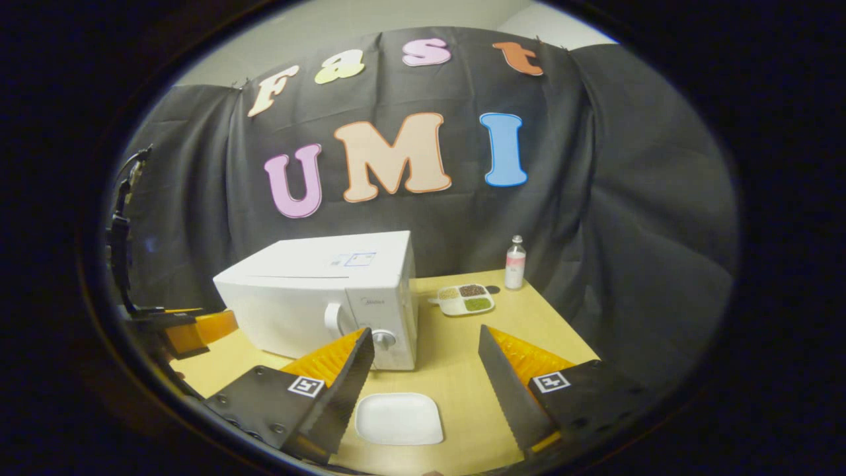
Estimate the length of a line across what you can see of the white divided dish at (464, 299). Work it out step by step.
Physical size ~ 17.2 cm
Edge pixels: (437, 303), (492, 296)
Size in pixels = sqrt((492 - 437)**2 + (303 - 296)**2) = 55 px
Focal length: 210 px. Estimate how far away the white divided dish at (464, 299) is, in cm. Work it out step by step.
Distance = focal length * physical size / size in pixels = 210 * 17.2 / 55 = 65.7 cm
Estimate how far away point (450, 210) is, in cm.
72.8
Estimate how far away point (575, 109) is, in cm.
52.9
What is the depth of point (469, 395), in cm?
29.7
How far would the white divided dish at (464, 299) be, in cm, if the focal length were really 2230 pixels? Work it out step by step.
Distance = focal length * physical size / size in pixels = 2230 * 17.2 / 55 = 697.4 cm
